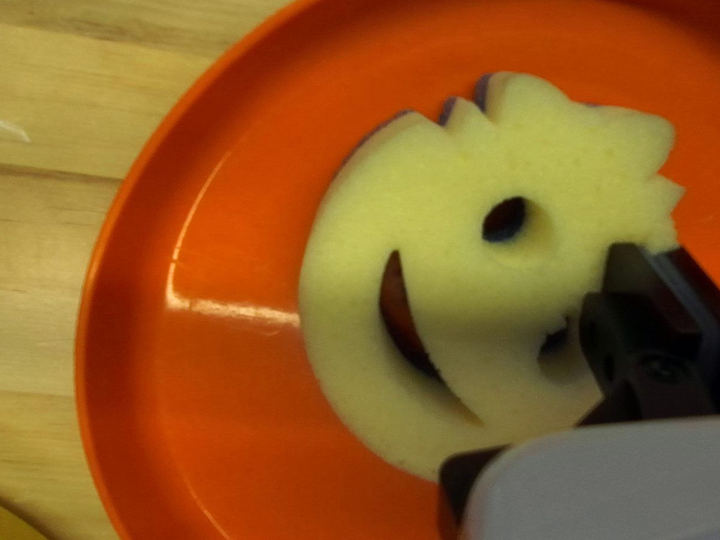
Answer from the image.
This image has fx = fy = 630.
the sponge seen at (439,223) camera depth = 0.157 metres
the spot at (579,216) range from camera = 0.151 metres
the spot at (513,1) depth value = 0.165 metres
